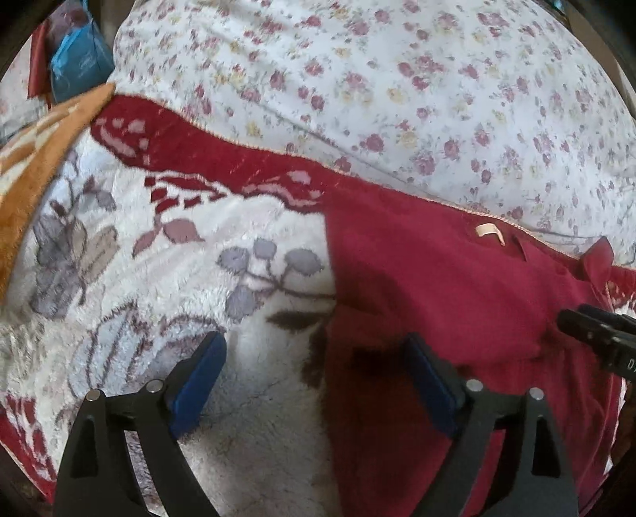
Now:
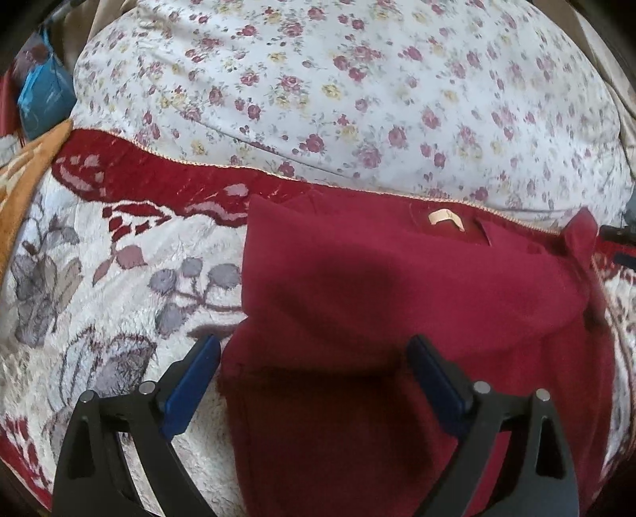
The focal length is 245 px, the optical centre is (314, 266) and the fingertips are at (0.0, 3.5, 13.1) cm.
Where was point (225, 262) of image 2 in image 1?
[301, 248]
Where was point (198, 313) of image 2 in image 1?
[276, 297]
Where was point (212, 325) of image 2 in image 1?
[293, 312]
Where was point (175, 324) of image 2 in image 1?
[247, 308]
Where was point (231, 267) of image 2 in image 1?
[309, 253]
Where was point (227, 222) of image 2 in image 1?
[296, 208]
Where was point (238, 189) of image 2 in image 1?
[301, 176]
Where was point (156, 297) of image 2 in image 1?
[228, 277]
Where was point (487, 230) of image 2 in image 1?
[524, 247]
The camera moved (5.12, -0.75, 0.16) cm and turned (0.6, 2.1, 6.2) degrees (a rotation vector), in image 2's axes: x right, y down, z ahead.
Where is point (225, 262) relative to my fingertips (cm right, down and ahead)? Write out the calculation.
In image 1: (301, 248)
Lens distortion: small
Corrected for the turn = (301, 248) rotated by (-0.6, -2.1, -6.2) degrees = (290, 253)
Shift in x = 290 - 225 = 65 px
Pixels from centre = 290 - 314 = -24 px
Depth = (focal length * move right - pixels from centre * move ahead) / shift = (245 * 5.12 - (-24) * 0.16) / 65 = (1254.4 - (-3.84)) / 65 = 1258.24 / 65 = 19.4 cm
Right of the camera ~ -7.4 cm
Down from the camera ~ -0.3 cm
Offset = (right, down, depth) - fingertips = (-7.4, -0.3, 19.4) - (0.0, 3.5, 13.1) = (-7.4, -3.8, 6.3) cm
Between the fingers? no
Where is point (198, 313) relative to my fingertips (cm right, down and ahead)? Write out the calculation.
In image 1: (276, 297)
Lens distortion: too large to triangulate
Depth by eye ~ 14.9 cm
Right of the camera ~ -7.8 cm
Down from the camera ~ 3.1 cm
Offset = (right, down, depth) - fingertips = (-7.8, 3.1, 14.9) - (0.0, 3.5, 13.1) = (-7.8, -0.4, 1.8) cm
Between the fingers? no
